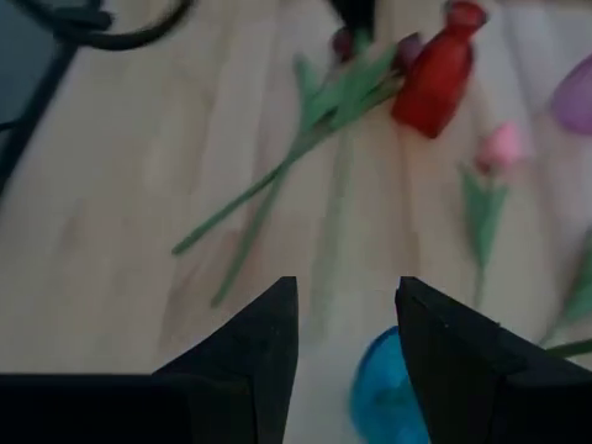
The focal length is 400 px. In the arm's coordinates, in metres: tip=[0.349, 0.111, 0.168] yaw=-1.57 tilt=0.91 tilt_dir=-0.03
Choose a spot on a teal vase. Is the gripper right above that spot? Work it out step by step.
Teal vase: at (390, 394)
Spot straight below the gripper: (316, 395)
Error right in the image ≈ 0.032 m
Error up in the image ≈ -0.011 m
Image right, in the arm's axes = (cos(yaw), sin(yaw)) = (cos(-1.57), sin(-1.57)) = (0.001, -1.000)
Image up, in the arm's axes = (-sin(yaw), cos(yaw)) = (1.000, 0.001)
Move = error right * image right + error up * image up = 0.032 * (0.001, -1.000) + (-0.011) * (1.000, 0.001) = (-0.011, -0.032) m
Goal = tip + move = (0.349, 0.111) + (-0.011, -0.032) = (0.338, 0.079) m
Distance to move = sqrt((-0.011)^2 + (-0.032)^2) = 0.034 m
Lined up (within 0.02 m)? 0.034 >= 0.02, so no
